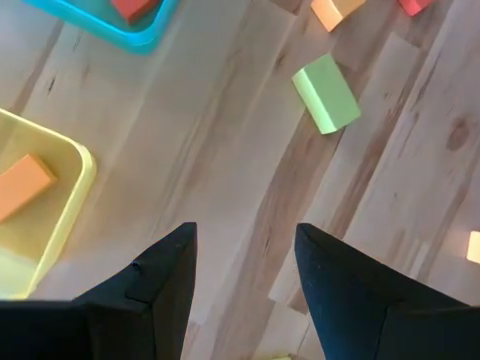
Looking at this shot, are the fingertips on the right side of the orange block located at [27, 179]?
yes

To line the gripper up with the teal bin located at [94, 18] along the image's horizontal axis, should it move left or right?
left

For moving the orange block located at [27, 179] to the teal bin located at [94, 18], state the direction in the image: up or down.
up

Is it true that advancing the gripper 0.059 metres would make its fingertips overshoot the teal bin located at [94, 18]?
no

